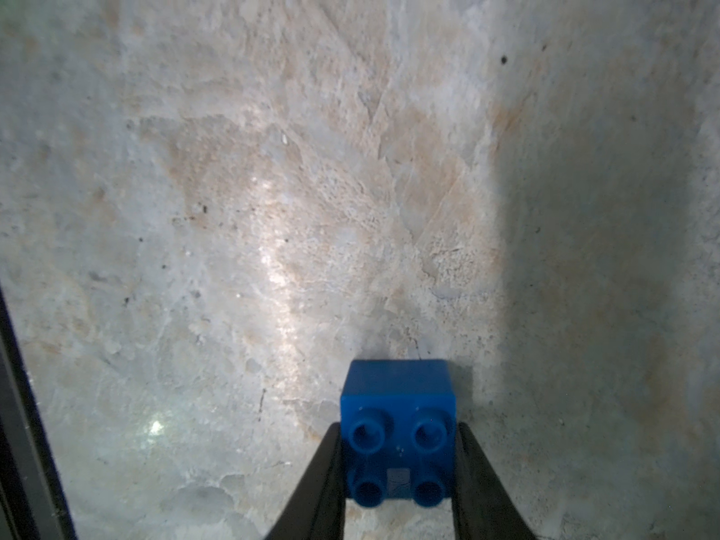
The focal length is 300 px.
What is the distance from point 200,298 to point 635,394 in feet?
0.481

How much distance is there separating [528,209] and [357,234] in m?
0.052

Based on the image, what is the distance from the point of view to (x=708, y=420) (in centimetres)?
9.2

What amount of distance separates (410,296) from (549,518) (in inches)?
3.73

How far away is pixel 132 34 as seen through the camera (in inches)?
3.54

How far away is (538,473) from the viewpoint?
0.336 ft

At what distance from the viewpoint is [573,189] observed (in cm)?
8.4

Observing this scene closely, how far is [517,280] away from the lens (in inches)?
3.57

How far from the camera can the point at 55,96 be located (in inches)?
3.76

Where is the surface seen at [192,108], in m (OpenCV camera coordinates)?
(-0.047, -0.043, 0.092)

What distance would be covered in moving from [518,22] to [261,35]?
0.230ft

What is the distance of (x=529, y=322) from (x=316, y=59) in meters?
0.097

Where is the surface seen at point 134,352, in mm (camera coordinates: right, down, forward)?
(-74, 25, 109)

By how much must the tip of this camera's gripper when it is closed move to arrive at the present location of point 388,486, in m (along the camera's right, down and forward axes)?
(-0.003, 0.005, -0.012)

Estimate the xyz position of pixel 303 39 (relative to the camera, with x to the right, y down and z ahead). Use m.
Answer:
(-0.015, -0.059, 0.085)

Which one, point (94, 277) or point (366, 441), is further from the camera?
point (94, 277)

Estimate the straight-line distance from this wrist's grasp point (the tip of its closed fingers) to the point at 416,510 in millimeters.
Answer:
37

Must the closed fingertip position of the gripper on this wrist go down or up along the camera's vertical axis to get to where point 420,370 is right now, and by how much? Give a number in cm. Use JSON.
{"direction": "up", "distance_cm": 2.1}

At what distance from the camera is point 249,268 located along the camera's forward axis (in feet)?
0.325

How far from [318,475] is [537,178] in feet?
0.308

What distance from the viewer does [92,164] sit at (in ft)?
0.322

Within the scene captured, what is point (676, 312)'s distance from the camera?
8.7cm

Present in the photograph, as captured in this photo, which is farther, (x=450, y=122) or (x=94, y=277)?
(x=94, y=277)

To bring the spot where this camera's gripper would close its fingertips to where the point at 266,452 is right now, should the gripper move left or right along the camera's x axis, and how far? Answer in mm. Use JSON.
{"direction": "left", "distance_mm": 43}

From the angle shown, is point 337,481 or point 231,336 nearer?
point 337,481
